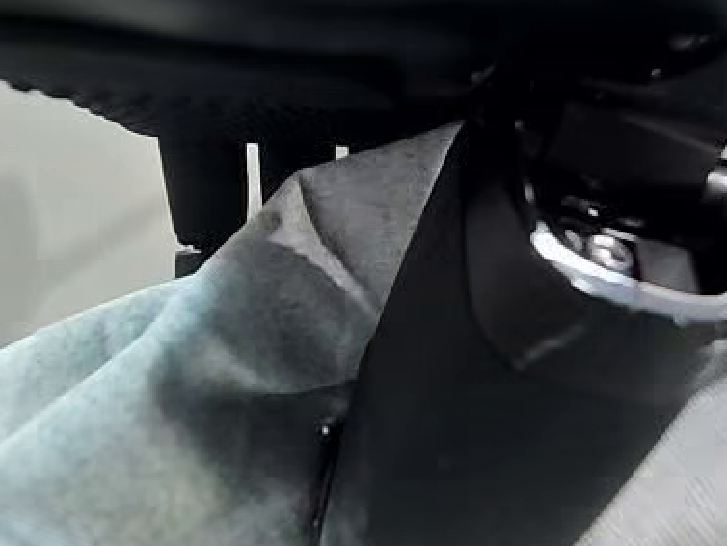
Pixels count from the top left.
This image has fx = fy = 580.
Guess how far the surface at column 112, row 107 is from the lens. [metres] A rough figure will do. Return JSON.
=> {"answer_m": 0.07}
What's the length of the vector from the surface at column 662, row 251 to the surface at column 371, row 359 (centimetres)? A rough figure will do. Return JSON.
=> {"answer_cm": 4}
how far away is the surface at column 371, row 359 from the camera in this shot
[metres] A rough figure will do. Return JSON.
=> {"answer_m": 0.07}
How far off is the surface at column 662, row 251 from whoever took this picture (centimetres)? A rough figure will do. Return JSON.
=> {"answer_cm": 6}
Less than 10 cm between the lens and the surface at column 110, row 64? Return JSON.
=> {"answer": true}
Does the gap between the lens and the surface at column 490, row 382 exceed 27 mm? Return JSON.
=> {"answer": true}
